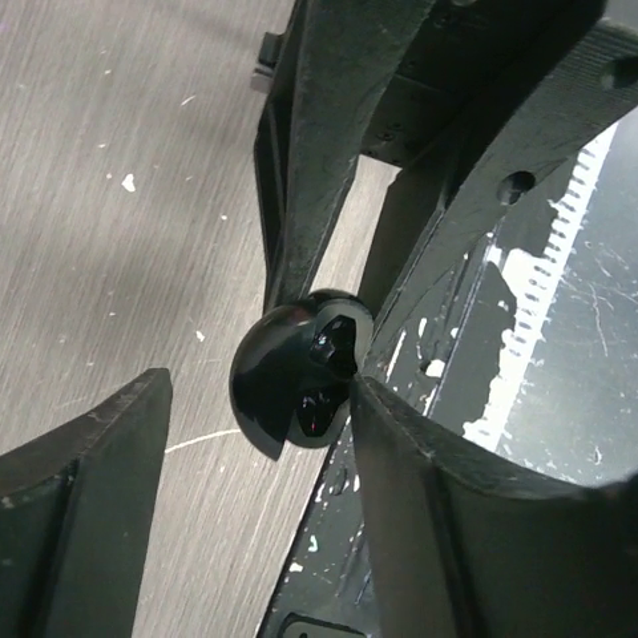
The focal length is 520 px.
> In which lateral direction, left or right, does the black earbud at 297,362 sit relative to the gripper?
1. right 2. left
1
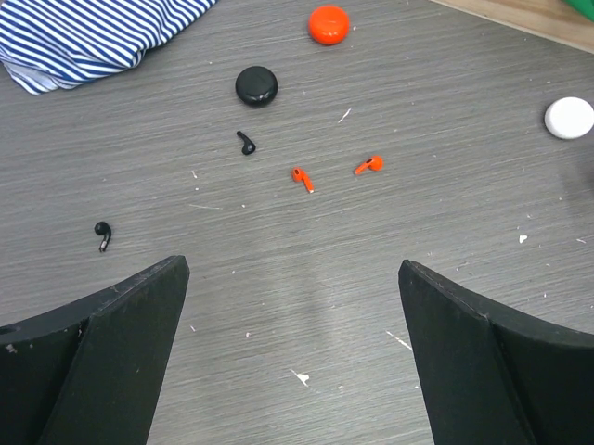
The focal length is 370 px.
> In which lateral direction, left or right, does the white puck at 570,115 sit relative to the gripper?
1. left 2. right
2
